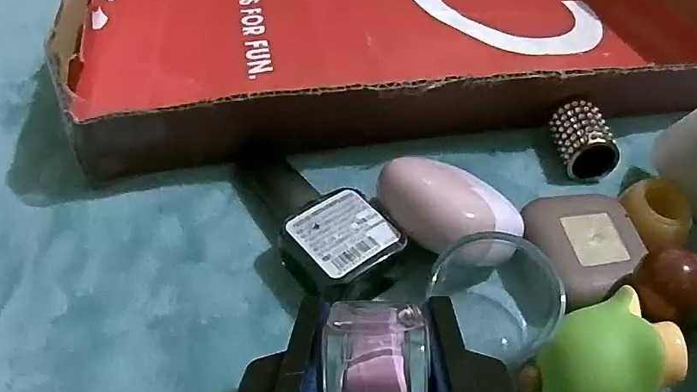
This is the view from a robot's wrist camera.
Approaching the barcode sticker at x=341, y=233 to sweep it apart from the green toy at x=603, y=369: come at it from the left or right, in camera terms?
Right.
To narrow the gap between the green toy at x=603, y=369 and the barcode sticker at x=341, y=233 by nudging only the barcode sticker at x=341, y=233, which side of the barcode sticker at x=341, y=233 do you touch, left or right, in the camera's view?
Left.
